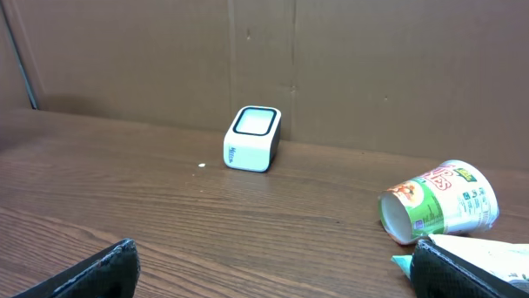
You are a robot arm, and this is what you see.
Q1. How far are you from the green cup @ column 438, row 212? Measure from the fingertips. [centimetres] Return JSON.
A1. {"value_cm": 30.4}

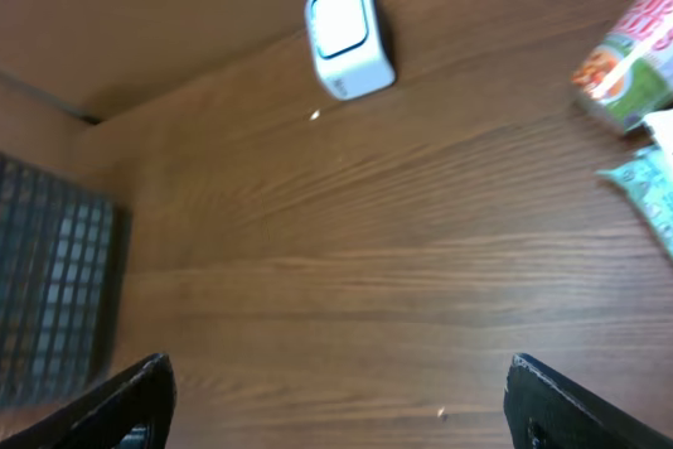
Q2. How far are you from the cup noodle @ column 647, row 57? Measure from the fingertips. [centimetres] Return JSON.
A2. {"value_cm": 36.3}

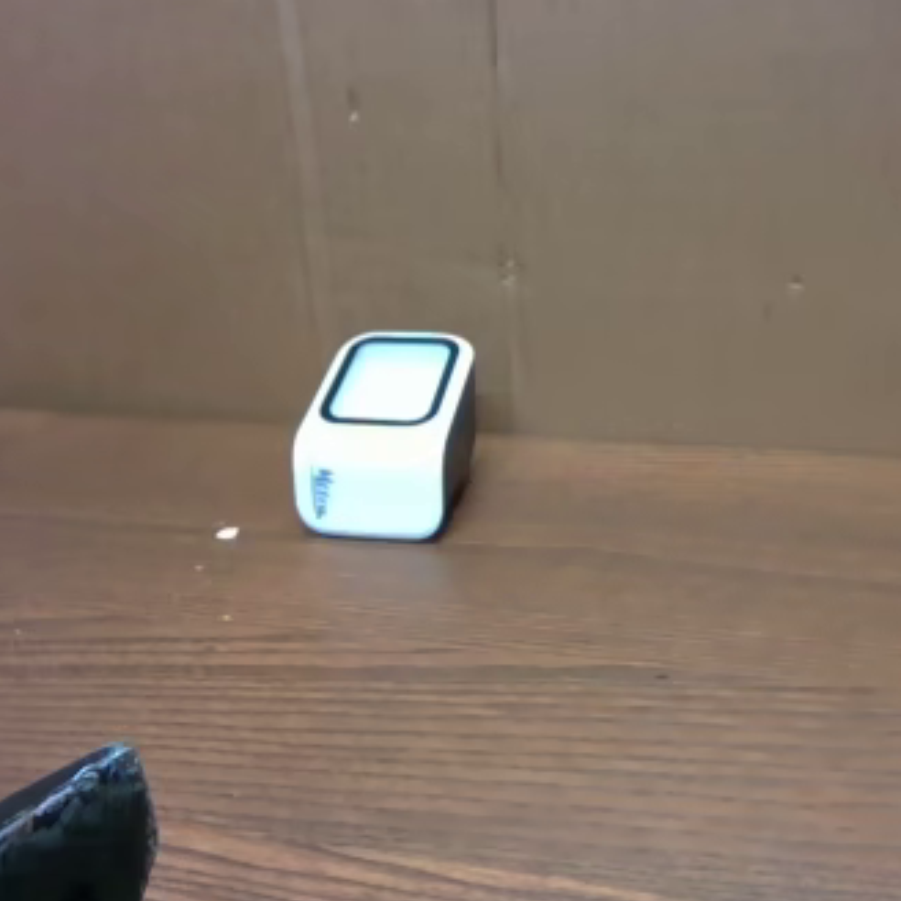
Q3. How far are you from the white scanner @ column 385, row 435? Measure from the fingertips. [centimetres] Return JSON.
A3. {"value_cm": 43.0}

